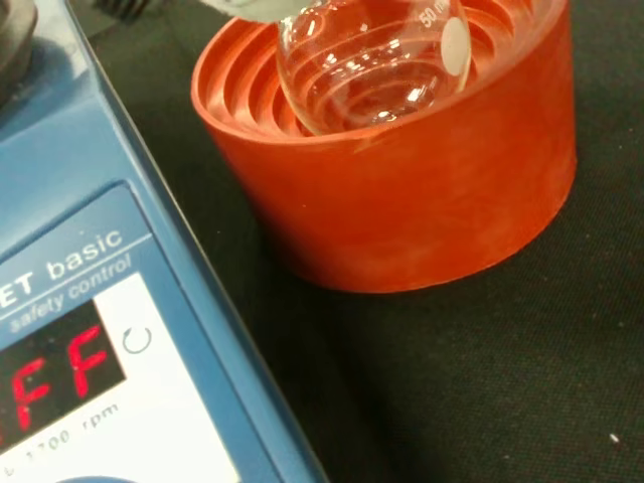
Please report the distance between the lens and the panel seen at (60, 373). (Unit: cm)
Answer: It's roughly 9.7 centimeters from the lens.
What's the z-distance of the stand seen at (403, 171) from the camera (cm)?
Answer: Looks like 12.5 centimeters.
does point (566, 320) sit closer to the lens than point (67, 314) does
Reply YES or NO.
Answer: NO
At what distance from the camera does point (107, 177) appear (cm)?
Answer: 11.6 centimeters, roughly.
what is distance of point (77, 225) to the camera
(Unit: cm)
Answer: Approximately 11.2 centimeters.
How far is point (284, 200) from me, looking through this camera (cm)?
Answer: Maybe 14.1 centimeters.
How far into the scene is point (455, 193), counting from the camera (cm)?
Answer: Estimated at 13.2 centimeters.
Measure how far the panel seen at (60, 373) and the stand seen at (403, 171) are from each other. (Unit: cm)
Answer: I'd say 7.3 centimeters.
